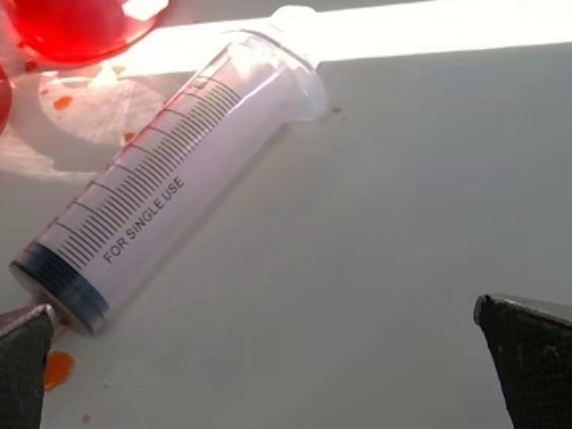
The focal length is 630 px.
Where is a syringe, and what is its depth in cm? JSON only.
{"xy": [107, 243], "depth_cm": 20.9}
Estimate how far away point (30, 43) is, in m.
0.29
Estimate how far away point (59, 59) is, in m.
0.29
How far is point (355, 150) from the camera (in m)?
0.24
